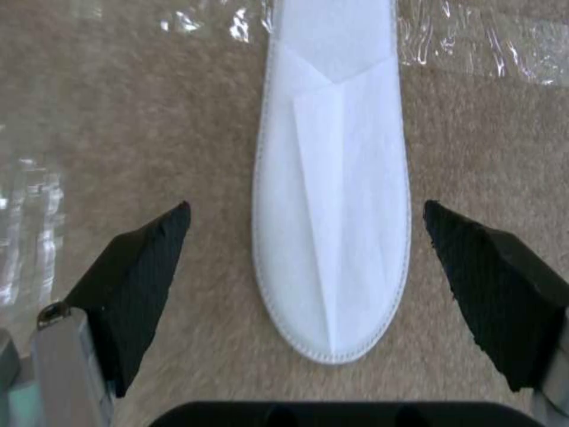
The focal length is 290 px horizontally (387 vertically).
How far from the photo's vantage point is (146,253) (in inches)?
3.43

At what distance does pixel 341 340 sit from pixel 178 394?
0.102 m

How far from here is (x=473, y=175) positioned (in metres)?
0.218

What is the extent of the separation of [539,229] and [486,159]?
63 millimetres

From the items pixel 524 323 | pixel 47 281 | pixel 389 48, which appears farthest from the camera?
pixel 389 48

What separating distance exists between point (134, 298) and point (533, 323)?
0.105m

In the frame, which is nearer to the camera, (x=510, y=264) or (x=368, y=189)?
(x=510, y=264)

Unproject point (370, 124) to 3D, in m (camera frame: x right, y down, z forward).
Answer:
(0.058, -0.045, 0.194)

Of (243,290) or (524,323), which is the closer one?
(524,323)

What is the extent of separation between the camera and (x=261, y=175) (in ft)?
0.600

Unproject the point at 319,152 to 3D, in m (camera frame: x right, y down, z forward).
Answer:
(0.022, -0.030, 0.186)

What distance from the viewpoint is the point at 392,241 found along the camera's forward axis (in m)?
0.193

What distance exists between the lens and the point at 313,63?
0.190 m

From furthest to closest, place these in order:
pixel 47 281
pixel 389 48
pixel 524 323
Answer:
pixel 389 48 → pixel 47 281 → pixel 524 323

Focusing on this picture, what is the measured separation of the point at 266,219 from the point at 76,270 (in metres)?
0.110

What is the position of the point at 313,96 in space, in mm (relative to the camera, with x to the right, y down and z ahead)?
(19, -57, 188)

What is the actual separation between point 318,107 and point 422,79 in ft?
0.287

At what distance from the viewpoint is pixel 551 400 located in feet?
0.229

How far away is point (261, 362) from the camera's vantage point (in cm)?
18.1

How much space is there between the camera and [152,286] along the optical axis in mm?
90

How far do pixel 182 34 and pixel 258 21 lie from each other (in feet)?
0.160

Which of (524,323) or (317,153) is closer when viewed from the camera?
(524,323)

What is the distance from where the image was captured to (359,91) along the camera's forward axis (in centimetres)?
19.4
